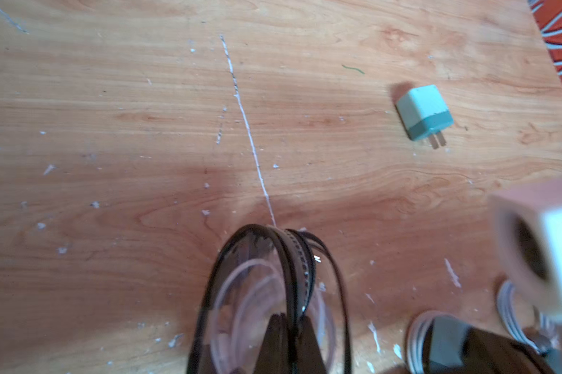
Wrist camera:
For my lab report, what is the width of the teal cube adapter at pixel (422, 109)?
1.8in
